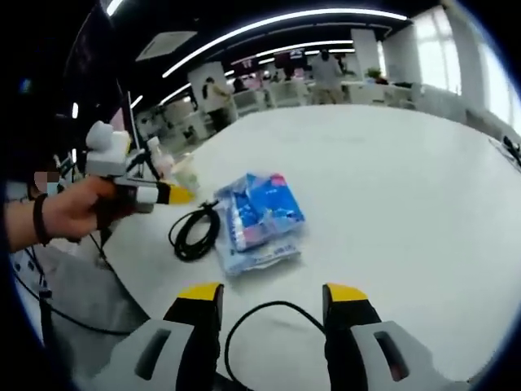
Q: Let me know the depth of the bright blue packet at <261, 207>. A rough figure will do.
A: 26 centimetres, roughly.
Q: Planning a pinch grasp: is the bright blue packet at <261, 207> narrower than the 22 centimetres finger gap? True or false?
A: True
